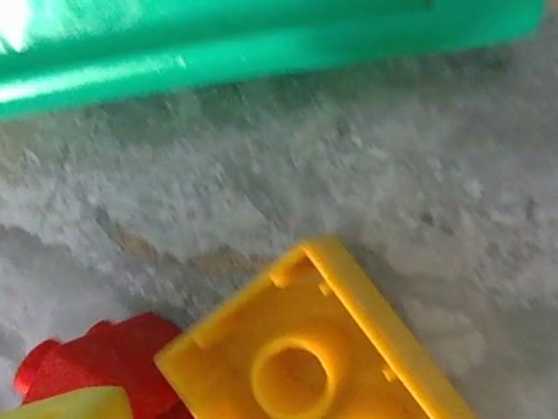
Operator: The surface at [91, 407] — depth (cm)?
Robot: 8.9 cm
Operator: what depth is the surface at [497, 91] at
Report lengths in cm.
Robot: 11.5 cm
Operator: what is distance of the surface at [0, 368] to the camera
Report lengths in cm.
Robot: 14.6 cm
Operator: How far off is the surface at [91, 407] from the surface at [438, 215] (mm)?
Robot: 65 mm
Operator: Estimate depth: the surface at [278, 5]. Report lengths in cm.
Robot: 9.0 cm
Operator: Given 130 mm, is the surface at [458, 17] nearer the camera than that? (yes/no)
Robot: yes
